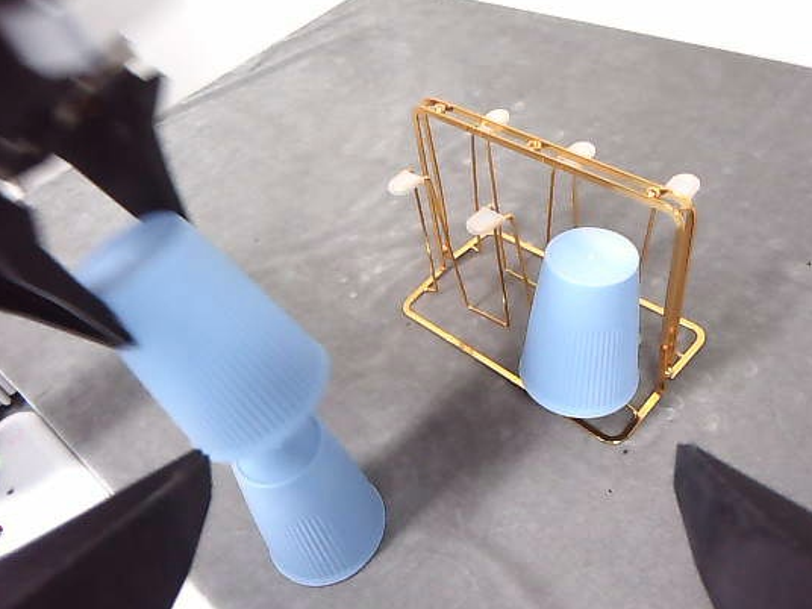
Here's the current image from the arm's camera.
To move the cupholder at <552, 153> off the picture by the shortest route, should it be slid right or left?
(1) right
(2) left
1

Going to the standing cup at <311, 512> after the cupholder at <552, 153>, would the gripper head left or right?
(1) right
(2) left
2

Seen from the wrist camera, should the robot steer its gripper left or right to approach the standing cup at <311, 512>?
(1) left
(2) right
1

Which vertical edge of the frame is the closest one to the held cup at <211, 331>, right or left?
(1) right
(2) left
2

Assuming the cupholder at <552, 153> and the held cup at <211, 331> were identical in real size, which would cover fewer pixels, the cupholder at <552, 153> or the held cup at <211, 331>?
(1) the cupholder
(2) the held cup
1

